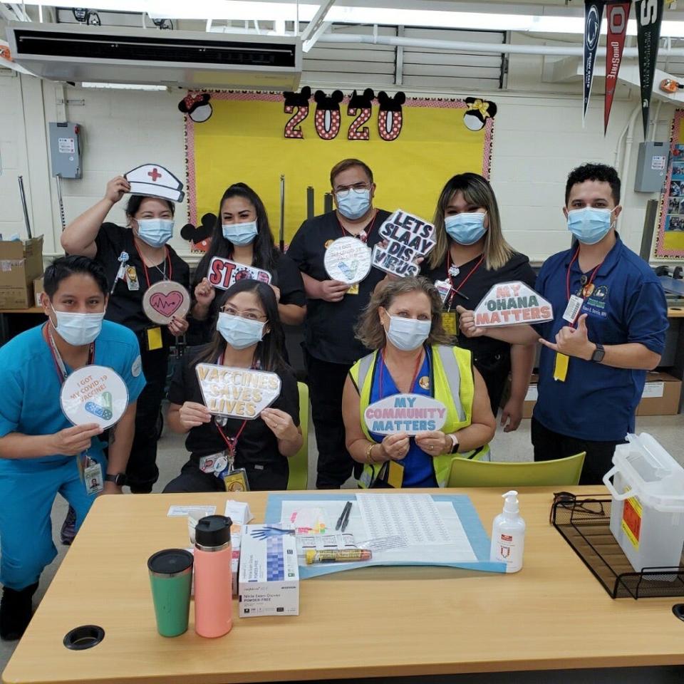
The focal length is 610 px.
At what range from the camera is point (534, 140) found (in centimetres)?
557

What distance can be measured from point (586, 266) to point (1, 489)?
7.70 ft

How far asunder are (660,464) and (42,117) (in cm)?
534

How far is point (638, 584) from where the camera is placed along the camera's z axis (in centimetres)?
144

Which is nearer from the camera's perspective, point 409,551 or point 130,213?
point 409,551

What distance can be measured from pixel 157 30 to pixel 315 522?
261 centimetres

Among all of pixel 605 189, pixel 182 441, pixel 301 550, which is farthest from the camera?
pixel 182 441

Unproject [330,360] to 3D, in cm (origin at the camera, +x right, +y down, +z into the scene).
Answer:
(-6, 10, 313)

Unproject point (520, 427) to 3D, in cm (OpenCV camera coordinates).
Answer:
(137, 66, 473)

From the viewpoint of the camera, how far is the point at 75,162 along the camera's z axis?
506 cm

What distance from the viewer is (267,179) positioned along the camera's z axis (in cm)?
535

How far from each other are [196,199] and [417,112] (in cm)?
207

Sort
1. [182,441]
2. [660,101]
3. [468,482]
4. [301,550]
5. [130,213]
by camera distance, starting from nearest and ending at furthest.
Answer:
[301,550] < [468,482] < [130,213] < [182,441] < [660,101]

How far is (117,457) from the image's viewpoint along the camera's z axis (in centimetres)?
242

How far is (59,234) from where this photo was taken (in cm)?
528

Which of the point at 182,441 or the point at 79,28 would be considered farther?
the point at 182,441

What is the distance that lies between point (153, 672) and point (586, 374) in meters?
1.83

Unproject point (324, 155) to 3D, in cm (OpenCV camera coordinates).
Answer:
(-15, -162, 534)

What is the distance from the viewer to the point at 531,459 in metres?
4.19

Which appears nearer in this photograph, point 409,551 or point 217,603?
point 217,603

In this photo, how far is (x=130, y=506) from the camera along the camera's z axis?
70.9 inches

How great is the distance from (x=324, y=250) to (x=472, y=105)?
3051 millimetres

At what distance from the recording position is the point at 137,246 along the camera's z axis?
304cm
